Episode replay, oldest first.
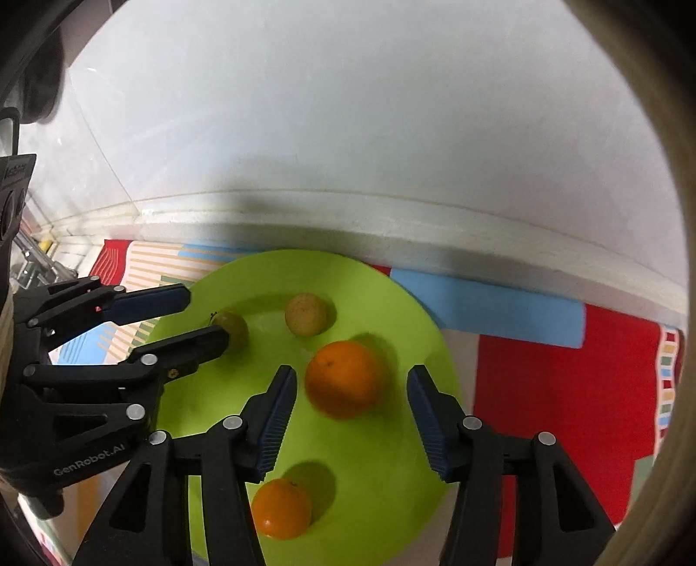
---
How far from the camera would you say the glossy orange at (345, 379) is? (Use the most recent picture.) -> 11.9 cm
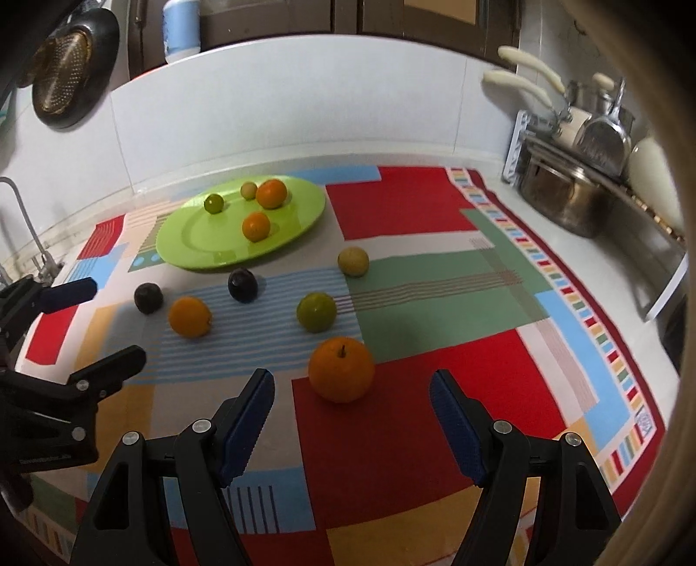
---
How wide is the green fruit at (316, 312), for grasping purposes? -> 3.0 cm
